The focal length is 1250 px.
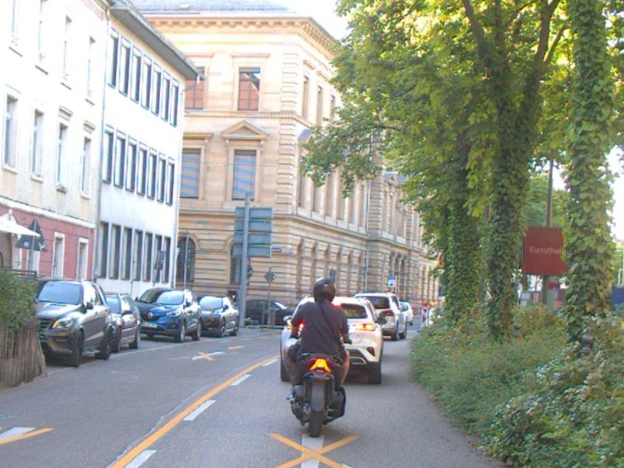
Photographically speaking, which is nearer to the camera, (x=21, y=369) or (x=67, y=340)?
(x=21, y=369)

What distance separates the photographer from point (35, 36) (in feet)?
122

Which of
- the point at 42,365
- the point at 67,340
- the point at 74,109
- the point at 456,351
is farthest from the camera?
the point at 74,109

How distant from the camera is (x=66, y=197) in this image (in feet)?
136

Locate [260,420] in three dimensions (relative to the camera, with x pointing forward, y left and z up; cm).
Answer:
(1542, 64, -220)

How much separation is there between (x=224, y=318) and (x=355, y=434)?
32.4 meters

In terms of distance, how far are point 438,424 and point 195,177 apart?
57.8m

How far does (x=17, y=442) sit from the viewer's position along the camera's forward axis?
505 inches

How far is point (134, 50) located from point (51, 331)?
97.8 feet

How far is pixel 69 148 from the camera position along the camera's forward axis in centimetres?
4183

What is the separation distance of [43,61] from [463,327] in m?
20.3

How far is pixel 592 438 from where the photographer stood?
9680 mm

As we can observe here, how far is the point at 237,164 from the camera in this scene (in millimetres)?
71824

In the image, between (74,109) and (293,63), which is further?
(293,63)

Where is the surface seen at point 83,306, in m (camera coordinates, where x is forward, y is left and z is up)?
(25.39, 4.68, -1.41)

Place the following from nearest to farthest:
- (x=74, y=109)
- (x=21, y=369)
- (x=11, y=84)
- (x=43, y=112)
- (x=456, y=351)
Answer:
(x=456, y=351), (x=21, y=369), (x=11, y=84), (x=43, y=112), (x=74, y=109)

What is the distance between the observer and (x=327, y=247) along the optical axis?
80.3m

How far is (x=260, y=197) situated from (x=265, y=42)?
841 cm

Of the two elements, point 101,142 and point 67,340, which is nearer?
point 67,340

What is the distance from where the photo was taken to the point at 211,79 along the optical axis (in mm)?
72260

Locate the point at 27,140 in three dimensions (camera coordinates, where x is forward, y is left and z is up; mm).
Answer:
(36783, 8434, 2654)

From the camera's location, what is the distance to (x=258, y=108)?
71.6m

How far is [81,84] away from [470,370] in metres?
30.2
